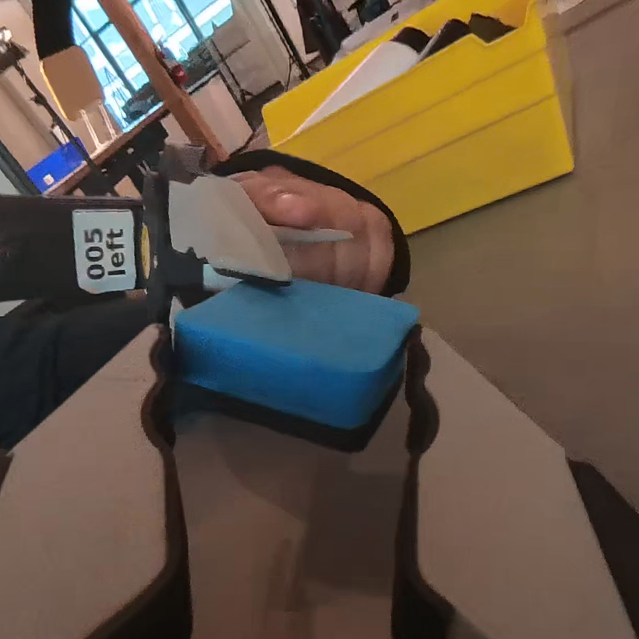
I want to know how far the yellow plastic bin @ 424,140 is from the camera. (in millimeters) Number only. 385
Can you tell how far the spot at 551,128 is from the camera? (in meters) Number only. 0.365
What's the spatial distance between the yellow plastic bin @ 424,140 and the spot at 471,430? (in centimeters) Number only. 31.6
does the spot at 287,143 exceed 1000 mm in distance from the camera No
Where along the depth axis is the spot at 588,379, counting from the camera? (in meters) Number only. 0.236
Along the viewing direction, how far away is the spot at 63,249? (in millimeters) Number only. 266
